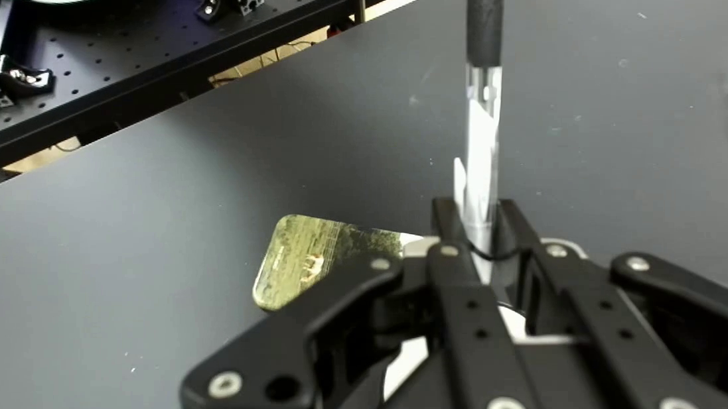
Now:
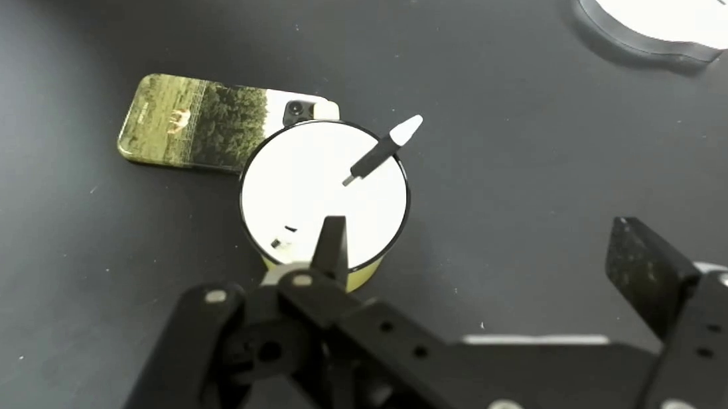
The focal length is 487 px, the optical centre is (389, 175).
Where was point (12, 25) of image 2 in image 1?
[169, 163]
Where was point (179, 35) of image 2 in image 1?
[316, 171]
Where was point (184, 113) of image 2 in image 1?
[318, 258]
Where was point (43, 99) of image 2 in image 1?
[189, 238]
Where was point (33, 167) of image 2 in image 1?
[175, 312]
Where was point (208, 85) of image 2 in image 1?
[342, 227]
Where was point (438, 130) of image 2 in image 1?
hidden
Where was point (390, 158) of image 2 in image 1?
hidden
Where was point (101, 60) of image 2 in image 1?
[243, 198]
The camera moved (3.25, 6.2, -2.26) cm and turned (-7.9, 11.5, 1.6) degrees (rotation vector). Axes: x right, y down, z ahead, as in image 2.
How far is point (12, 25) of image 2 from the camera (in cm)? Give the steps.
In image 1: (169, 163)
Lens distortion: small
With the camera's turn undone = (169, 163) rotated by (7.9, -11.5, -1.6) degrees = (32, 98)
Disparity in y = 98 − 25 = 73 px
Pixels from centre = 98 − 175 = -77 px
Depth = (focal length × move down − pixels from centre × move ahead) / disparity = (487 × 6.2 − (-77) × (-2.26)) / 73 = (3019.4 − 174.02) / 73 = 2845.38 / 73 = 39.0 cm
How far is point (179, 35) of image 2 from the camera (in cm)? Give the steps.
In image 1: (316, 171)
Lens distortion: small
With the camera's turn undone = (316, 171) rotated by (7.9, -11.5, -1.6) degrees = (209, 105)
Disparity in y = 105 − 35 = 70 px
Pixels from centre = 105 − 175 = -70 px
Depth = (focal length × move down − pixels from centre × move ahead) / disparity = (487 × 6.2 − (-70) × (-2.26)) / 70 = (3019.4 − 158.2) / 70 = 2861.2 / 70 = 40.9 cm
